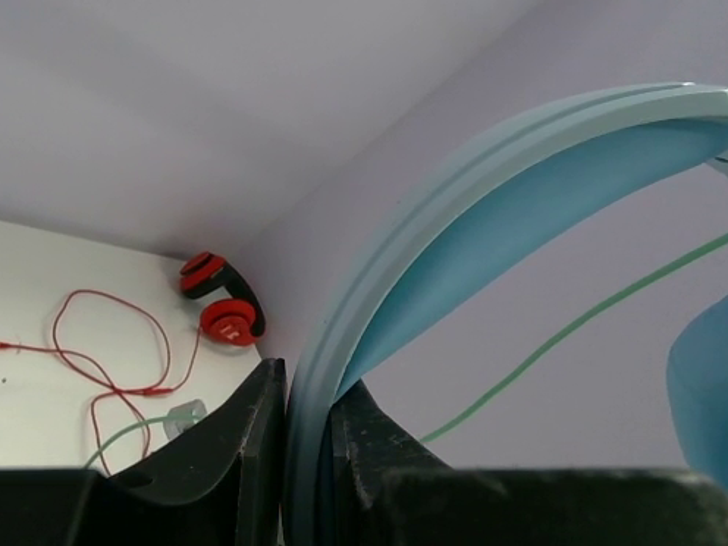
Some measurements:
**Question:** What's the range from the camera to the spot at pixel (310, 411)?
**Answer:** 11.1cm

**Question:** Find the distance between the spot at pixel (423, 8) and the camera.
**Answer:** 77.6cm

**Question:** Find the distance between the spot at pixel (410, 288) and the camera.
**Answer:** 12.0cm

**Question:** Could you estimate how far the spot at pixel (16, 33) is from the camera?
**Answer:** 52.5cm

**Question:** What's farther from the viewpoint: the spot at pixel (646, 170) or the spot at pixel (552, 270)?
**Answer:** The spot at pixel (552, 270)

**Question:** What distance is the spot at pixel (637, 526) from the camera at?
**Answer:** 3.2cm

